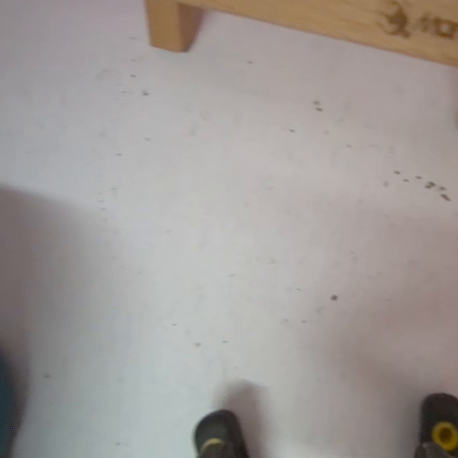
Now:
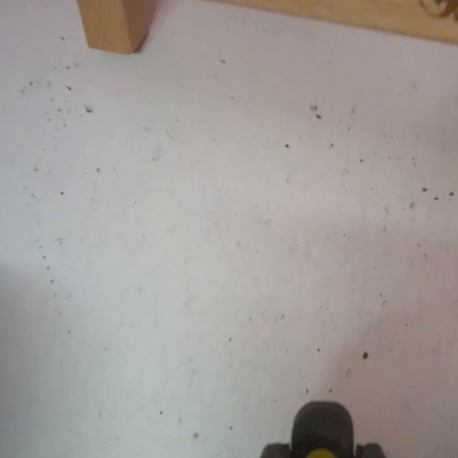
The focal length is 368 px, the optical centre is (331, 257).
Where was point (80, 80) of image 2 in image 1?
[141, 70]
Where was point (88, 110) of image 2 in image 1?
[145, 93]
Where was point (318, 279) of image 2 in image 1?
[304, 235]
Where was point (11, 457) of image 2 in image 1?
[62, 345]
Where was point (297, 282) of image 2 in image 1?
[288, 236]
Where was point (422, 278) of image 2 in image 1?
[386, 242]
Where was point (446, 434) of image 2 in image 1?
[391, 365]
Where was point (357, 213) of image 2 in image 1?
[341, 187]
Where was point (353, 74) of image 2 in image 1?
[350, 78]
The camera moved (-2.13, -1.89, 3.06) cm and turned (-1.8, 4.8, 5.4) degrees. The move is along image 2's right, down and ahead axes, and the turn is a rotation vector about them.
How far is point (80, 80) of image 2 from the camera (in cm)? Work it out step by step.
In image 1: (141, 70)
Lens distortion: small, but non-square pixels can throw off triangulation
Depth ≈ 14.3 cm
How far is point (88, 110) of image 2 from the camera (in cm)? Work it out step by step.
In image 1: (145, 93)
Lens distortion: small, but non-square pixels can throw off triangulation
Depth ≈ 14.0 cm
